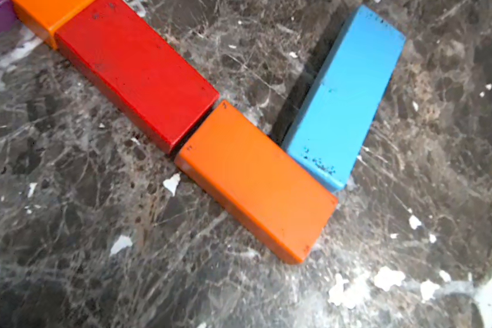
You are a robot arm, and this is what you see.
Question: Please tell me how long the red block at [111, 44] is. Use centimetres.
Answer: 6.0 centimetres.

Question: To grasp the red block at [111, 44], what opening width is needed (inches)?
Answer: 1.2 inches.

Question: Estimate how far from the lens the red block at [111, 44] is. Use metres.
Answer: 0.153 metres.

